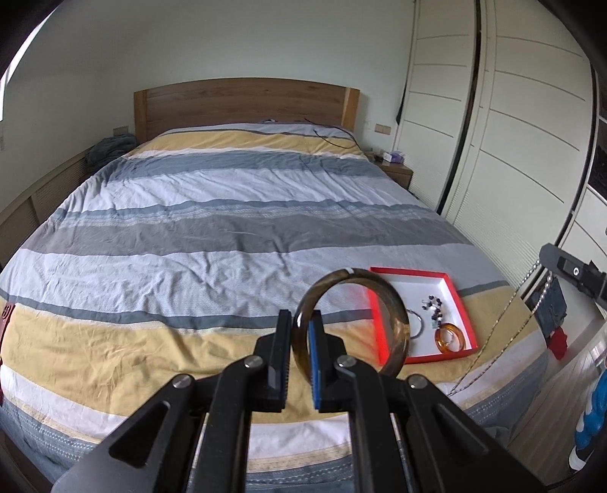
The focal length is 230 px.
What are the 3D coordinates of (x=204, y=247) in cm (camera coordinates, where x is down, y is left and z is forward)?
(-1.9, 21.8, 49.9)

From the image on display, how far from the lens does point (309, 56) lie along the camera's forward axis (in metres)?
1.325

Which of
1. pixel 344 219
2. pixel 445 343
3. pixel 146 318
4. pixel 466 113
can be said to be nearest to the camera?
pixel 146 318

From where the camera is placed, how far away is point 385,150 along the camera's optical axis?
1965mm

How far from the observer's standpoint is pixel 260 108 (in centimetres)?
150.1

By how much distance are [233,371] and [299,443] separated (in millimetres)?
250

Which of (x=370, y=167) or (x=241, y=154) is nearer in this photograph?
(x=241, y=154)

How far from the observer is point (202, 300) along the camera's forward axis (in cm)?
38.6

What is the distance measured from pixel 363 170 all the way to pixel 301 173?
1.248 feet

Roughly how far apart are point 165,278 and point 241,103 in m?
1.593

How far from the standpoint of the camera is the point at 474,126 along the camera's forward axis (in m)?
1.026

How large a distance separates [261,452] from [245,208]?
1.956ft

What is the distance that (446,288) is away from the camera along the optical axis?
452mm

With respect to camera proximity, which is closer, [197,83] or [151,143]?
[151,143]

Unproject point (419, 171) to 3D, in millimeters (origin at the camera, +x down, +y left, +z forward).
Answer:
(-690, -985, 1656)

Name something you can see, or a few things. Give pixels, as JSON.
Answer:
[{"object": "bangle", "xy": [395, 322]}]

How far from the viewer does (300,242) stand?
55.4cm

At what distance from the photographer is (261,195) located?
0.741 metres
